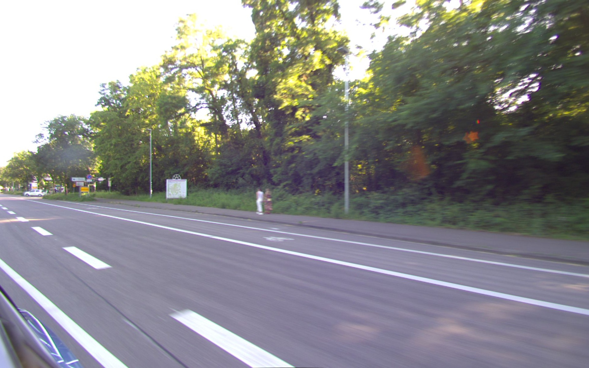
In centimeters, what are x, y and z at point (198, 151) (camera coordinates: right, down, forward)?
(-1203, -404, 4052)

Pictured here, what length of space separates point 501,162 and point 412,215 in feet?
13.4

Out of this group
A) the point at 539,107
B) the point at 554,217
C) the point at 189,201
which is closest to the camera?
the point at 554,217

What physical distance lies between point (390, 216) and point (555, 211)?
230 inches

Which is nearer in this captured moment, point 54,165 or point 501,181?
point 501,181

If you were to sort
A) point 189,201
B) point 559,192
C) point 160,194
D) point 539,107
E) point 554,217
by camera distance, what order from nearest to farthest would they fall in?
1. point 554,217
2. point 559,192
3. point 539,107
4. point 189,201
5. point 160,194

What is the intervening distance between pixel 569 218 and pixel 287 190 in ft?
59.1

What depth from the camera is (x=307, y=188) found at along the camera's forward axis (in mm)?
21845

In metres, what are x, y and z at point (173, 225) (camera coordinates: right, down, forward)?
(-5.01, 1.79, 13.13)

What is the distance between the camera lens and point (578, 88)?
865 cm

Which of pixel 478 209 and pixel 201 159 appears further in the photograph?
pixel 201 159

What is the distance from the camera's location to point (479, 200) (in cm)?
1309

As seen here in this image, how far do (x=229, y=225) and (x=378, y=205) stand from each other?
7.34 m

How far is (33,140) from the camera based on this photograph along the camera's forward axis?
43411 mm

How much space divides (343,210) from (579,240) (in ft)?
31.2

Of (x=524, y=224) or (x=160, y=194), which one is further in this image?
(x=160, y=194)

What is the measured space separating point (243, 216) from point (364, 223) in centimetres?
717

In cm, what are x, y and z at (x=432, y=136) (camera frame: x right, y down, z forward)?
(648, -205, 1396)

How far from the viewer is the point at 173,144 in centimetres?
4038

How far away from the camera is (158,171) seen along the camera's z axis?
4113 centimetres

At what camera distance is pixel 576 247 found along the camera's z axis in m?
7.99

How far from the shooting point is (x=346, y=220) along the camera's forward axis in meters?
15.4

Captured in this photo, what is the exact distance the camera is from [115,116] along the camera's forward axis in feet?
132
